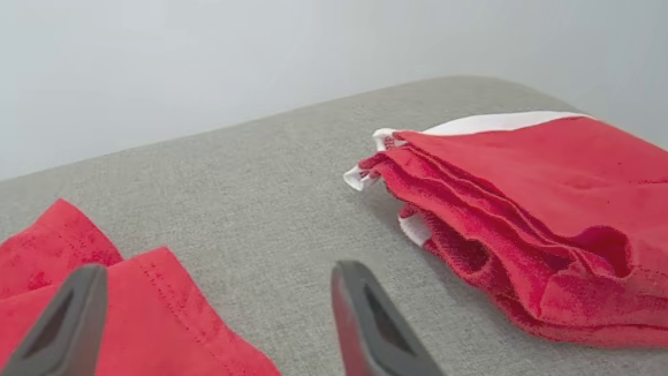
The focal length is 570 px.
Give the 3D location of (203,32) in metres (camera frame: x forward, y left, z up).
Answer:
(0.564, 0.128, 0.152)

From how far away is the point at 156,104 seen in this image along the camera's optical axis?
0.576 m

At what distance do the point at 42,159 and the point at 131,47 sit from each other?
14.9 cm

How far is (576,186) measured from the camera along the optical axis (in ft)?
0.892

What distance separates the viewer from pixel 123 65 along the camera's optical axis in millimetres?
551

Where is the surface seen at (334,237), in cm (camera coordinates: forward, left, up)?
(29.2, 0.0, -2.5)

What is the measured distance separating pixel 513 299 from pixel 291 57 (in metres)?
0.425

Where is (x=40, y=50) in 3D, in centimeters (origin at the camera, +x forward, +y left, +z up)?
(51.9, 27.6, 13.3)

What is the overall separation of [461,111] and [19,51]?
0.401 m

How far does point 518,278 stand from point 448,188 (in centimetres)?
5.6

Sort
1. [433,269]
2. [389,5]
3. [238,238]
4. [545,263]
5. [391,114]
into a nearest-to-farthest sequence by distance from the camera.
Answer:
[545,263] < [433,269] < [238,238] < [391,114] < [389,5]

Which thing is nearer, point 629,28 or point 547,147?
point 547,147

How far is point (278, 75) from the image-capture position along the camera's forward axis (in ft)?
1.989

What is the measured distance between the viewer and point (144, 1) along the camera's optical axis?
536 millimetres

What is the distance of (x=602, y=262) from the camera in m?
0.207

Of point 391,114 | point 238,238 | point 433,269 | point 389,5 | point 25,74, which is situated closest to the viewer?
point 433,269

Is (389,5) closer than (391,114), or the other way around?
(391,114)

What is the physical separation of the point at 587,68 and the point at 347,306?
27.75 inches

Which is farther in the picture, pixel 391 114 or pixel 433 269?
pixel 391 114

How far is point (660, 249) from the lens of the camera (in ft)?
0.678

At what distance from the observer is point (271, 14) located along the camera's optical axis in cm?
58.1

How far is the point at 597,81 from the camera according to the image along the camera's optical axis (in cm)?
73.6

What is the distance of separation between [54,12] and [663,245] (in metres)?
0.510
